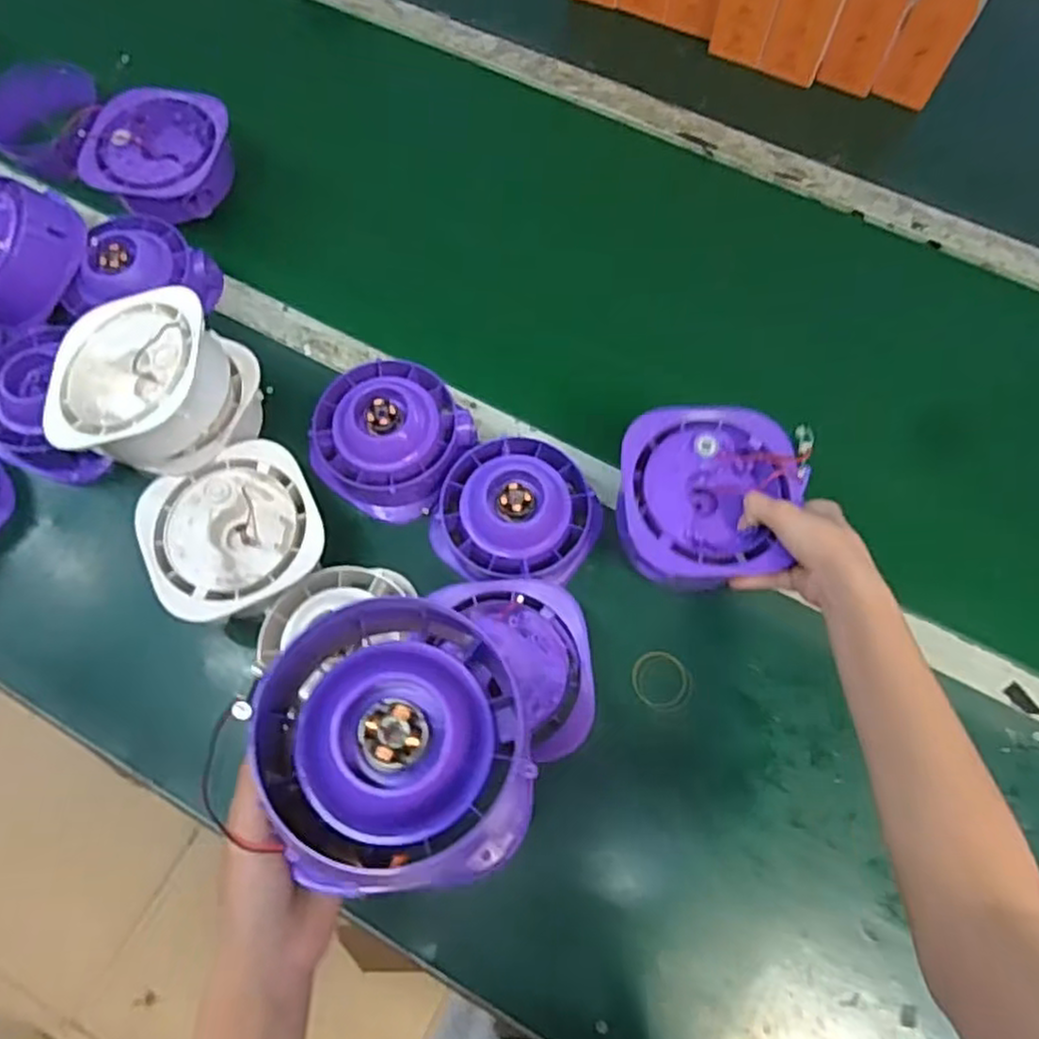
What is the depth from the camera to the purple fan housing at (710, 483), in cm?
57.8
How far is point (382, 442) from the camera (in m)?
0.63
